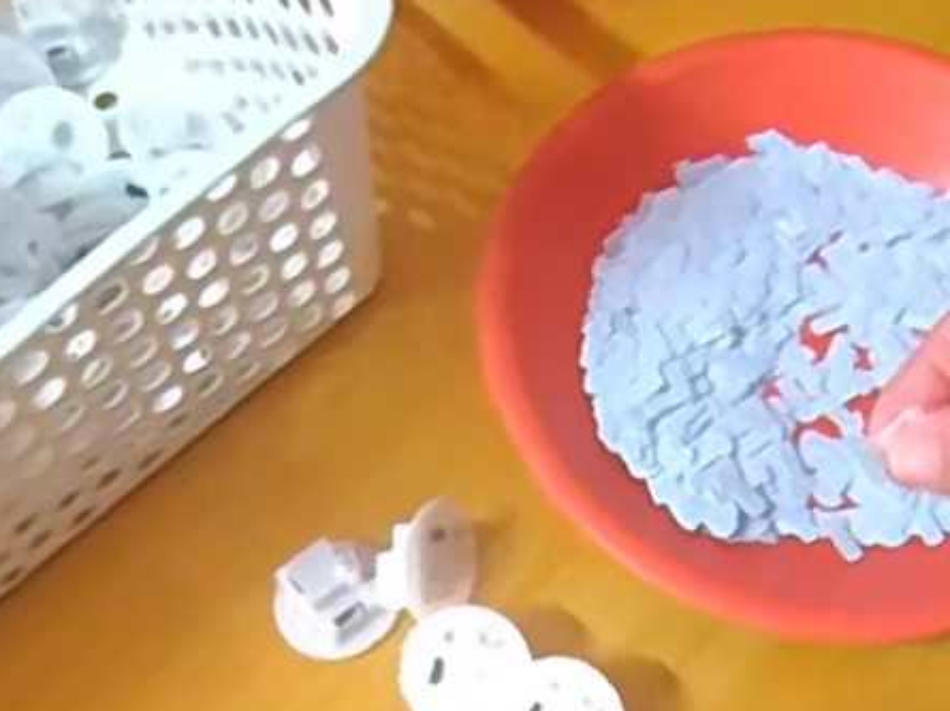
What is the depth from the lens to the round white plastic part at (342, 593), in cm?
37.0
